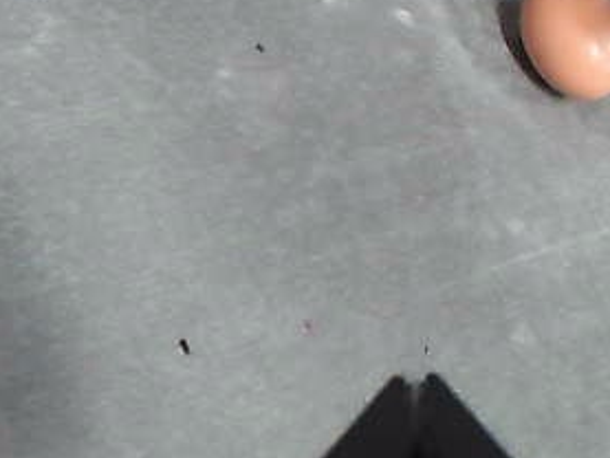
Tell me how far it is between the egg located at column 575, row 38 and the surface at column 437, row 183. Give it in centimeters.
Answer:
It's about 10 centimeters.
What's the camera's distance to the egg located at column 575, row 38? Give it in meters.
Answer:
I'd estimate 0.42 meters.
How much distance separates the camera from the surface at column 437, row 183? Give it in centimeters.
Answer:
About 40 centimeters from the camera.
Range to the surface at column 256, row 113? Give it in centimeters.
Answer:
The camera is 37 centimeters from the surface at column 256, row 113.
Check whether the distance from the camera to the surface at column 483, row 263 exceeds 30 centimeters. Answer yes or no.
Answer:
Yes.
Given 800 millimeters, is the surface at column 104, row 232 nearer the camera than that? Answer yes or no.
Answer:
Yes.
